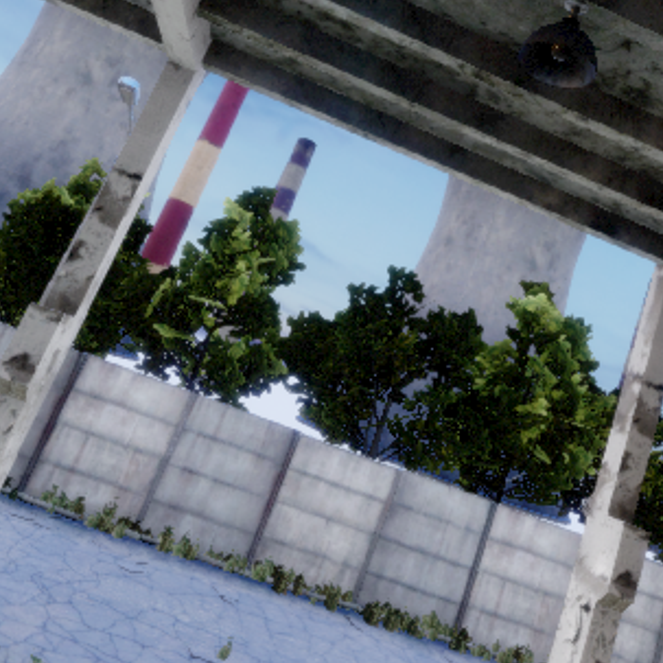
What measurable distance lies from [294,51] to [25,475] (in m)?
16.4

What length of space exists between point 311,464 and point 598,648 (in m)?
13.4

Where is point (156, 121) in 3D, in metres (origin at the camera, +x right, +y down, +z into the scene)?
(-1.75, -2.18, 7.13)

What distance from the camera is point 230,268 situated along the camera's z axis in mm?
23637

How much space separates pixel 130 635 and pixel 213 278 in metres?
10.2

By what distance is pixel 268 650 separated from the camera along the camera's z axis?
15352 millimetres

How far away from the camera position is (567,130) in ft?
20.6

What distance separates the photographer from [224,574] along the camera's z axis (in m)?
19.3

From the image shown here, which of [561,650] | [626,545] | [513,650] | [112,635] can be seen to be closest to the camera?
[626,545]

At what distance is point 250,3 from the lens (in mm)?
6205

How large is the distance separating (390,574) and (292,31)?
678 inches

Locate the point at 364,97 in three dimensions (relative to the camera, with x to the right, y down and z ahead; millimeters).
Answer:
(366, -2527, 7190)

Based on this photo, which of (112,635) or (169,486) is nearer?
(112,635)

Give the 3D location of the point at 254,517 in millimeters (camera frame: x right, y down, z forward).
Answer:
(-1884, 4756, 20261)

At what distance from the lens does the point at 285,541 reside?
2025cm

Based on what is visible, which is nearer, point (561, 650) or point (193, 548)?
point (561, 650)

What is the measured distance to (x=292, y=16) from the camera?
244 inches

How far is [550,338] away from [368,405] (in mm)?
7110

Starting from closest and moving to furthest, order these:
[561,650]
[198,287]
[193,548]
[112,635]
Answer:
[561,650] → [112,635] → [193,548] → [198,287]

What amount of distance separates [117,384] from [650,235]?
1563cm

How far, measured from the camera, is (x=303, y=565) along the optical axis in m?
20.3

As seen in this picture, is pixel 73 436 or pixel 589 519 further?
pixel 73 436

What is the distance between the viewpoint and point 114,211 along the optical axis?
23.2ft
